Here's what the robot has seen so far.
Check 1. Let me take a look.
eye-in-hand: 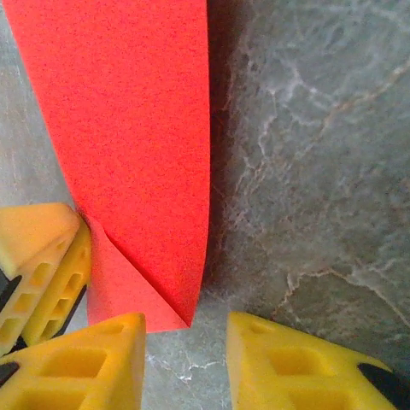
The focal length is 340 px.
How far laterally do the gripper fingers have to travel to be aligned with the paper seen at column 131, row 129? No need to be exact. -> 16 mm to the left.
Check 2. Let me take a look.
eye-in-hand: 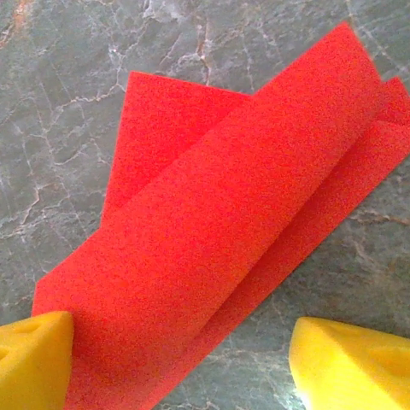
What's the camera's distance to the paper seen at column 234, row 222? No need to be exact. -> Roughly 76 mm.
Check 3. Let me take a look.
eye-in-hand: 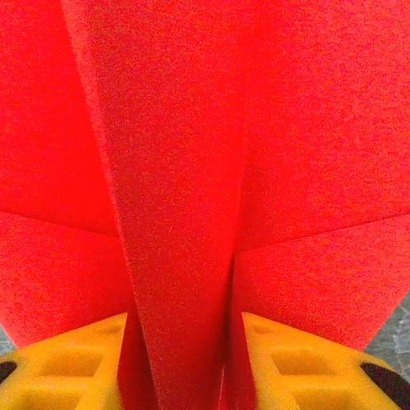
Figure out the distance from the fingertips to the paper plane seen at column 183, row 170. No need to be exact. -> Roughly 51 mm.
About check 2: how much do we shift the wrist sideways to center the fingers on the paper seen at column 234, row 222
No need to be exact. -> 11 mm to the right.
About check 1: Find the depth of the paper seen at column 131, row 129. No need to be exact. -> Roughly 98 mm.
